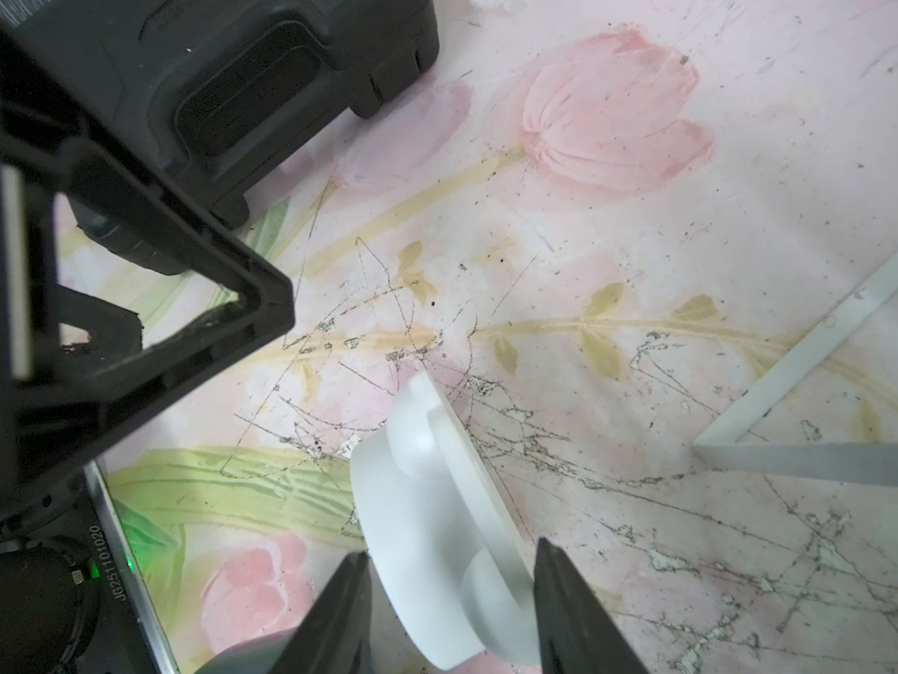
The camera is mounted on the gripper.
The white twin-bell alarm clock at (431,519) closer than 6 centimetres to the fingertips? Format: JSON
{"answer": true}
